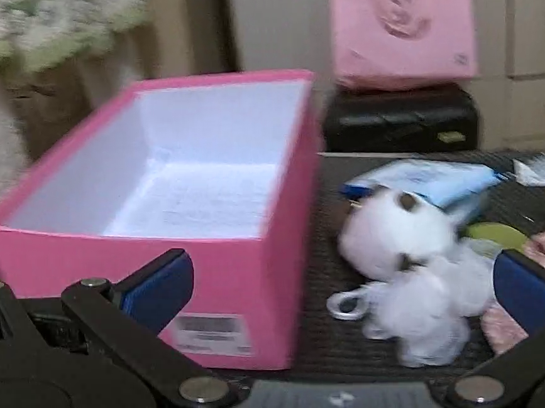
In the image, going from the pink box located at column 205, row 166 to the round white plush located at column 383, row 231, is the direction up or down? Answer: down
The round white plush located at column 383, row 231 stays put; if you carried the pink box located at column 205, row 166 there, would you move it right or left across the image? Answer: right
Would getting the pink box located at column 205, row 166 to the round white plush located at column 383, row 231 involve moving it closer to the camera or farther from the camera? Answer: closer
